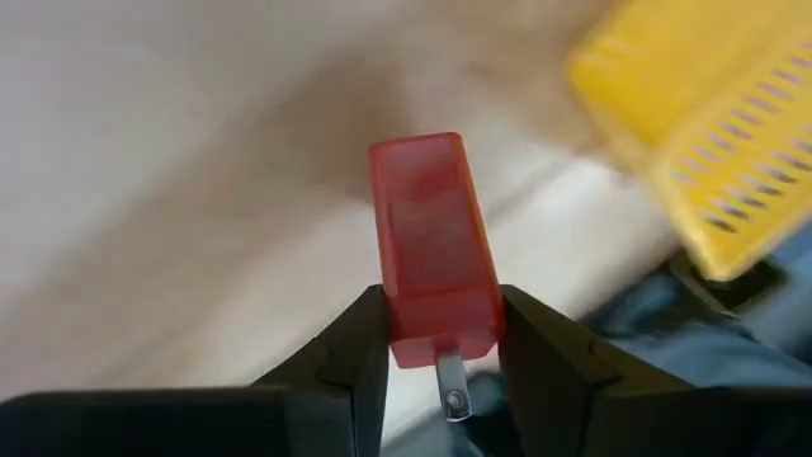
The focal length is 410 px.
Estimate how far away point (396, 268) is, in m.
0.093
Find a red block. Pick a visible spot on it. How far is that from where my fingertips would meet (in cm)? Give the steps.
Where the fingertips would meet: at (446, 304), depth ~ 11.0 cm
Red block: at (432, 248), depth ~ 9.5 cm
Ahead = object depth - fingertip depth = 9.5 - 11.0 = -1.5 cm
Right of the fingertips ~ -0.5 cm
Down from the fingertips ~ -1.5 cm
Straight-line distance = sqrt(ahead**2 + right**2 + down**2) = sqrt((-1.5)**2 + (-0.5)**2 + (-1.5)**2) = 2.2 cm
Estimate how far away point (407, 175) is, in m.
0.105
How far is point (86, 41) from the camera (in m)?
0.091
